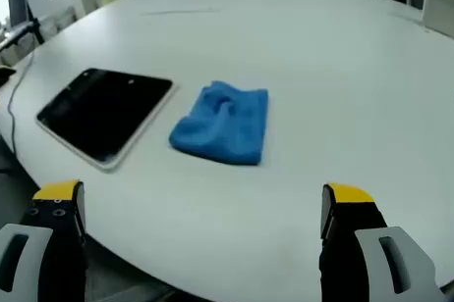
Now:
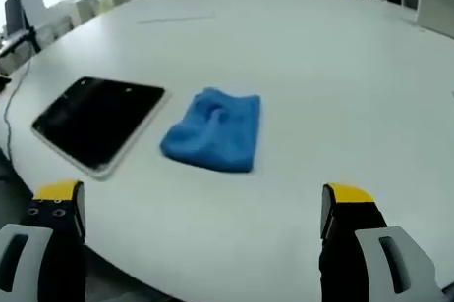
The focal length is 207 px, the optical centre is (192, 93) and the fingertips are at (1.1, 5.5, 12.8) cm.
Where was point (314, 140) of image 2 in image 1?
[320, 136]
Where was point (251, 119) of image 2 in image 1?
[259, 113]
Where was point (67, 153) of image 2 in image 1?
[73, 145]
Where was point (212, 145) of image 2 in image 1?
[221, 138]
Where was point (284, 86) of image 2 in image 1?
[290, 81]
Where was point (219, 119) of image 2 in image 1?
[228, 112]
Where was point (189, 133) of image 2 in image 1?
[197, 126]
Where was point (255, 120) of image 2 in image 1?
[263, 114]
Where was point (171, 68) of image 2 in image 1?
[177, 58]
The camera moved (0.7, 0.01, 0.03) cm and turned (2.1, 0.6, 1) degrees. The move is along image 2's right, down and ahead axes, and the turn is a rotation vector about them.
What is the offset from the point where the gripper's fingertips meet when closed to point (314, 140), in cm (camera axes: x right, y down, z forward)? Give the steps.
In image 1: (320, 136)
Lens distortion: too large to triangulate
Depth: about 19.3 cm
Right of the camera: about 13.3 cm
Down from the camera: about 5.2 cm
Offset = (right, down, depth) - fingertips = (13.3, 5.2, 19.3) - (1.1, 5.5, 12.8) = (12.2, -0.3, 6.5) cm
Would closing now pinch that exact spot? no
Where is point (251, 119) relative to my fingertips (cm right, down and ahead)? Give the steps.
In image 1: (259, 113)
Lens distortion: small
Without the rotation = (259, 113) rotated by (-2.1, -0.6, -1) degrees = (257, 119)
Disparity in x = 257 - 251 = 6 px, too small to triangulate
Depth: about 22.2 cm
Right of the camera = (x - centre x) * depth / focal length = (251 - 192) * 22.2 / 207 = 6.3 cm
Down from the camera = (y - centre y) * depth / focal length = (119 - 93) * 22.2 / 207 = 2.8 cm
Offset = (right, down, depth) - fingertips = (6.3, 2.8, 22.2) - (1.1, 5.5, 12.8) = (5.2, -2.7, 9.4) cm
Would closing now pinch that exact spot? no
